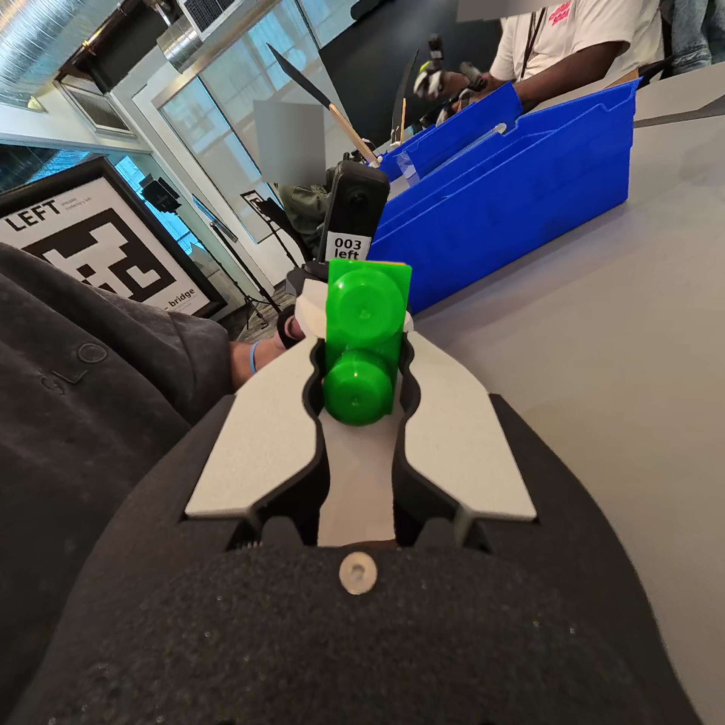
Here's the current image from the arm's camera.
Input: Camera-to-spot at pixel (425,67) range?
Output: 102.5 cm
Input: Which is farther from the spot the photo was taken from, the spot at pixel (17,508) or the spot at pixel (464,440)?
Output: the spot at pixel (17,508)
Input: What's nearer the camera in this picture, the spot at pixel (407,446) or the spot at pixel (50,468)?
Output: the spot at pixel (407,446)
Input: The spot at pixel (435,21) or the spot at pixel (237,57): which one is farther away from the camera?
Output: the spot at pixel (237,57)
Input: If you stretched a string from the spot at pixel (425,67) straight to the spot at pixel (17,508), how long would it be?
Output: 143.8 cm
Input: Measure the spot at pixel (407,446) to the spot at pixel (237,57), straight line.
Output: 564.1 cm
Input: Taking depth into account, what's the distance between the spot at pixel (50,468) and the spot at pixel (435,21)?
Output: 426.5 cm
